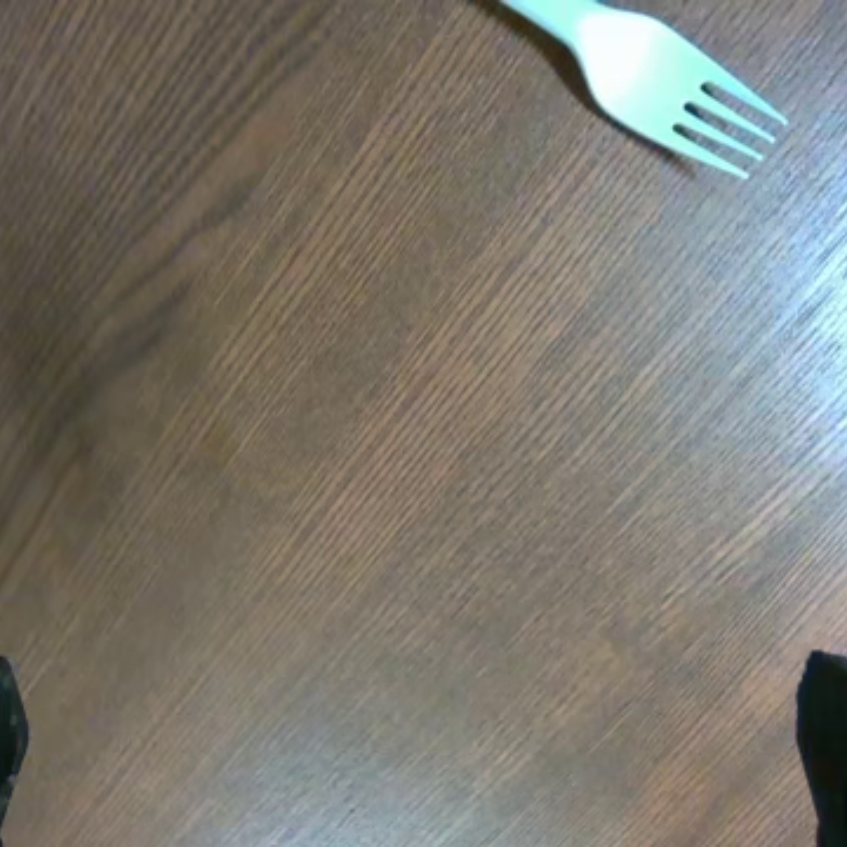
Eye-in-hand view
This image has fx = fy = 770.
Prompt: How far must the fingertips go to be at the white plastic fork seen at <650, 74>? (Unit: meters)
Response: I estimate 0.183 meters.

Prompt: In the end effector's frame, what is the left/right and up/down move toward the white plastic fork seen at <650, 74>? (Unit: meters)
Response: You'd move 0.069 meters right and 0.071 meters up.

